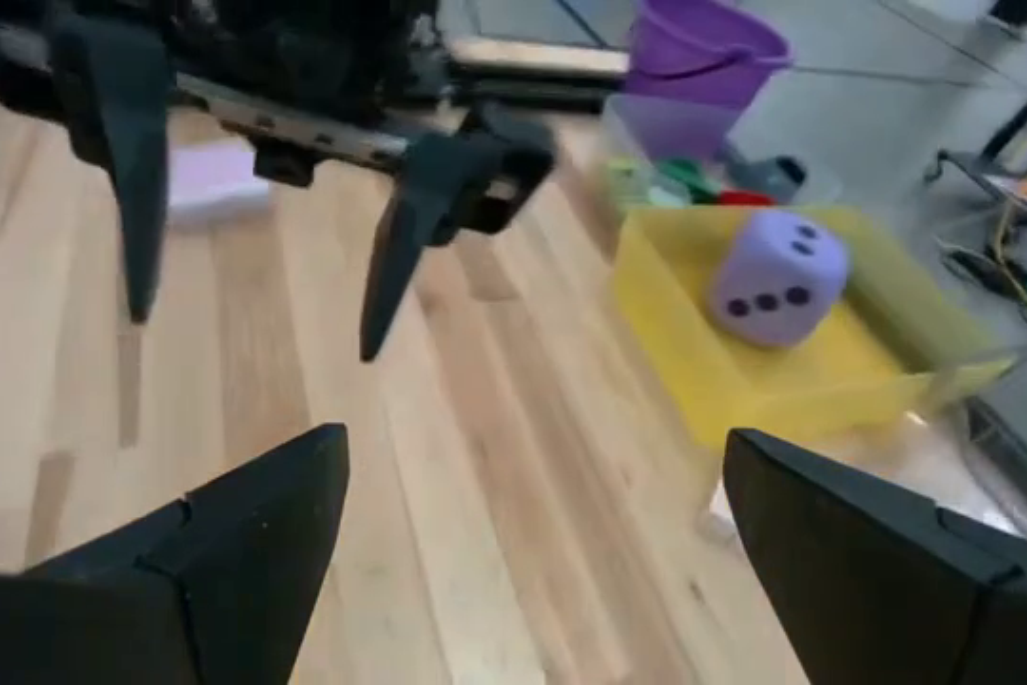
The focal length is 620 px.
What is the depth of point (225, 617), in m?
0.067
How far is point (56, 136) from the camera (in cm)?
47.6
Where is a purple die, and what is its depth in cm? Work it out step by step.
Pixel: (782, 274)
Edges: (749, 342), (810, 221)
Span in the image = √((810 − 749)² + (342 − 221)²) = 136 px
Real span ≈ 10.3 cm
Depth = focal length × real span ÷ span in the image = 620 × 10.3 ÷ 136 = 47.0 cm
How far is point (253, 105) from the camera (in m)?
0.194
